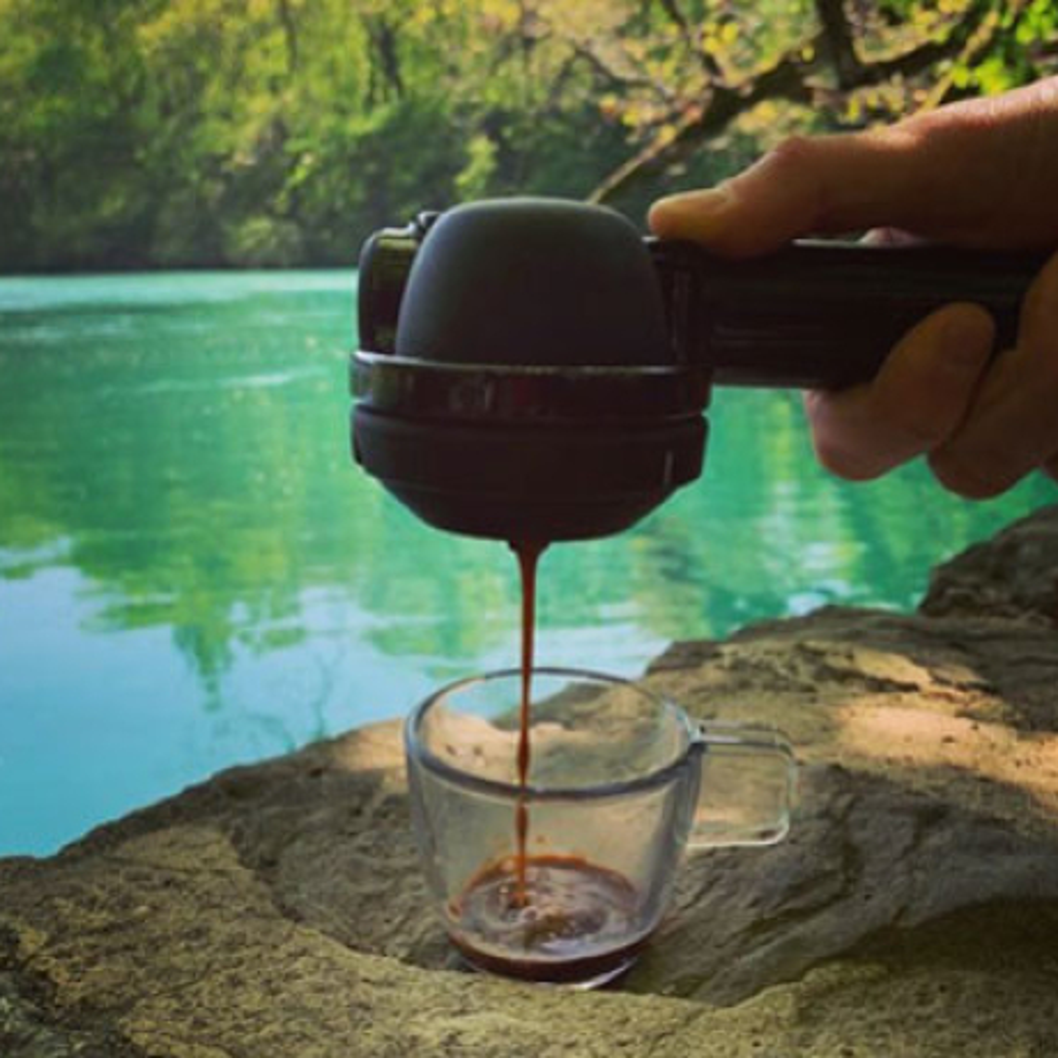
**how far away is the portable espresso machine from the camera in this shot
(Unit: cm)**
About 47.5cm.

